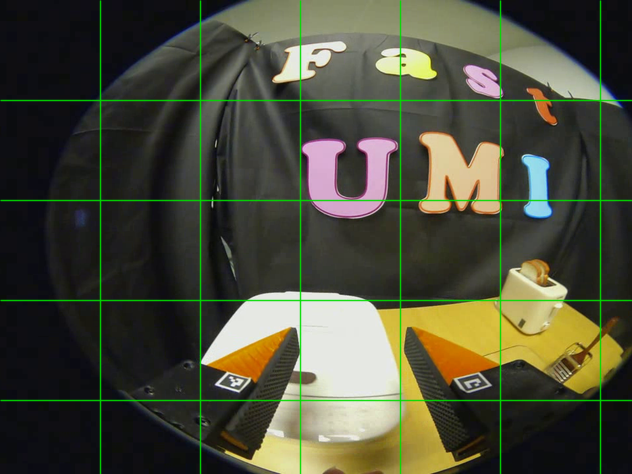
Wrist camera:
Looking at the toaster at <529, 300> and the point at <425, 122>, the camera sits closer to the toaster at <529, 300>.
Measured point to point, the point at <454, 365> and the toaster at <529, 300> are 21 in apart.
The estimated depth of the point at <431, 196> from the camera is 22 in.
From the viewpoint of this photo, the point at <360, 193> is 24 in away.
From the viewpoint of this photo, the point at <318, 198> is 25 in away.
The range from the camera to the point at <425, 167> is 21 in.
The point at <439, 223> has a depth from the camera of 22 in.
